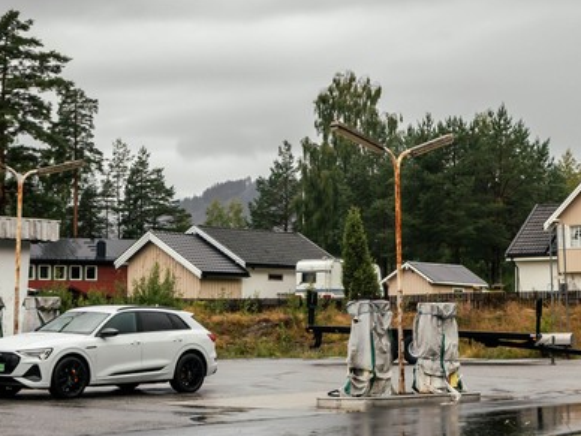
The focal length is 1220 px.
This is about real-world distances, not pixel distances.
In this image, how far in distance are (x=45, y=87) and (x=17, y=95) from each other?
1.83 m

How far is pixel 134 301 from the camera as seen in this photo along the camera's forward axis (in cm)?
4961

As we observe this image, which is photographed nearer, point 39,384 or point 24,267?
point 39,384

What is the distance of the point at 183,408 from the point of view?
20.9m

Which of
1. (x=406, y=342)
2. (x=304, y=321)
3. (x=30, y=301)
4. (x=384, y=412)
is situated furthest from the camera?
(x=304, y=321)

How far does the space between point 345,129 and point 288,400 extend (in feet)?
19.4

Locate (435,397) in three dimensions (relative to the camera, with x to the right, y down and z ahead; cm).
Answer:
(262, 326, 2206)

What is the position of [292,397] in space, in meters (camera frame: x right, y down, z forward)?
(0.04, 3.40, 23.11)

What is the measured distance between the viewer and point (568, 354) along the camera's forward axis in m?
39.2

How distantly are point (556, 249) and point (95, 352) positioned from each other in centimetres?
4696

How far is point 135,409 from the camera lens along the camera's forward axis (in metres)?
20.6

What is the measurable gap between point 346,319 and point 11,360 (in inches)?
1328

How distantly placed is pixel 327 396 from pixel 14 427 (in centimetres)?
608

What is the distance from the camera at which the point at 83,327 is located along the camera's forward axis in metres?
23.7

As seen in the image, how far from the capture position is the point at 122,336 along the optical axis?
23.7 meters

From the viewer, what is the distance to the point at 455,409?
1980cm

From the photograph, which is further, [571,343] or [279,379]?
[571,343]

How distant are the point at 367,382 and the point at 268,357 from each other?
22578 mm

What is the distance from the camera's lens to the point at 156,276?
174ft

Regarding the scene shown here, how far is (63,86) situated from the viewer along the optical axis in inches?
3152

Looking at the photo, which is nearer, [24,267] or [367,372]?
[367,372]

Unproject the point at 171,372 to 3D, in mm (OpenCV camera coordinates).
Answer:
(-2350, 3054, 24337)

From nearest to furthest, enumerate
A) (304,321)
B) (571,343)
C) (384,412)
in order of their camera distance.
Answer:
(384,412)
(571,343)
(304,321)
